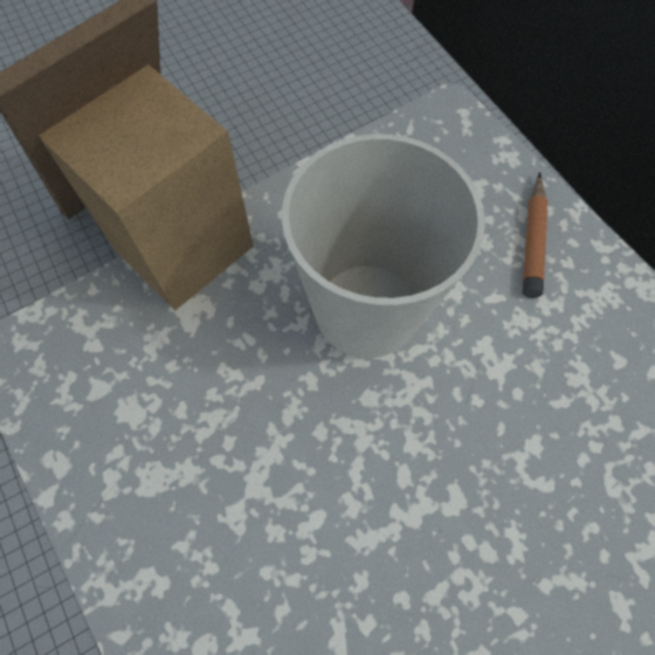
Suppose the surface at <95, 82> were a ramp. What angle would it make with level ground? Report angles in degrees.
69 degrees
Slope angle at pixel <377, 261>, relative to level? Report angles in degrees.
81 degrees
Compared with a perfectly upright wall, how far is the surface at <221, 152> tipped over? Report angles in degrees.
0 degrees
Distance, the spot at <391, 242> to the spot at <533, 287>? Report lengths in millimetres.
87 mm
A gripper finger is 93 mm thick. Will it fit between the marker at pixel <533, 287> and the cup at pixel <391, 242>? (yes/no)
no
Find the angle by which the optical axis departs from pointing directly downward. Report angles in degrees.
23 degrees
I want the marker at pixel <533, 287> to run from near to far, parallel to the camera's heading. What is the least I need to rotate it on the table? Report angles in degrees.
10 degrees
